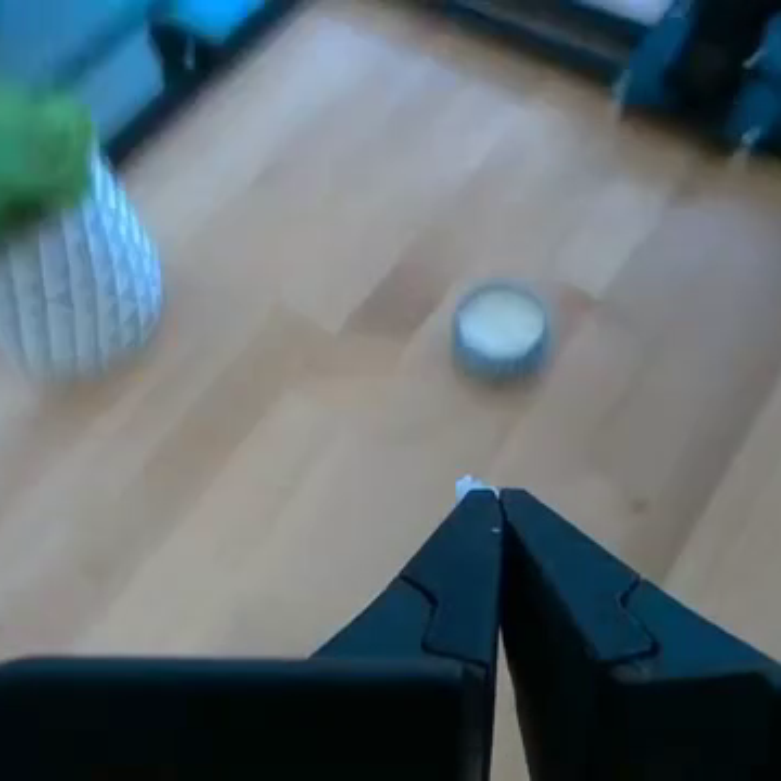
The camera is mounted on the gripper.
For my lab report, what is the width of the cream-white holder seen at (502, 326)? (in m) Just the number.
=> 0.06
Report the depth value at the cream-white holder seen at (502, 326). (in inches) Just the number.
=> 18
